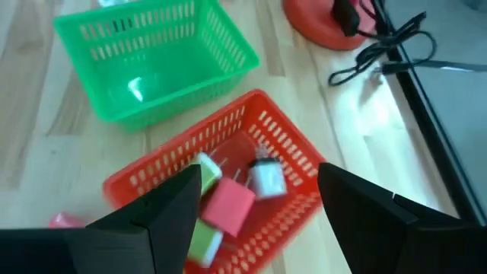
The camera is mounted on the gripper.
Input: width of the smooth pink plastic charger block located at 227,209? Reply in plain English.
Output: 3.2 centimetres or so.
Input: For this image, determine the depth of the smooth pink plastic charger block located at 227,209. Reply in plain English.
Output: Depth: 20.4 centimetres.
